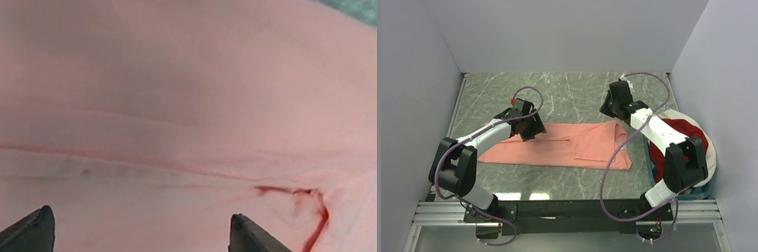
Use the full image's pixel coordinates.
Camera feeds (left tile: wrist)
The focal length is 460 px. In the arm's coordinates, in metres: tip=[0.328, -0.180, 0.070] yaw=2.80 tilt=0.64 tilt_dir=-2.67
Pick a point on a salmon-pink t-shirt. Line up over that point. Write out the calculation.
Salmon-pink t-shirt: at (137, 60)
Spot straight below the gripper: (85, 159)
Offset right in the image: about 0.024 m
Offset up in the image: about 0.040 m
Image right, in the arm's axes = (cos(yaw), sin(yaw)) = (cos(2.80), sin(2.80)) = (-0.942, 0.335)
Image up, in the arm's axes = (-sin(yaw), cos(yaw)) = (-0.335, -0.942)
Move = offset right * image right + offset up * image up = 0.024 * (-0.942, 0.335) + 0.040 * (-0.335, -0.942) = (-0.036, -0.030) m
Target = tip + move = (0.328, -0.180) + (-0.036, -0.030) = (0.292, -0.210) m
Length of the move = sqrt((-0.036)^2 + (-0.030)^2) = 0.047 m
Lined up already (within 0.02 m)? 0.047 >= 0.02, so no
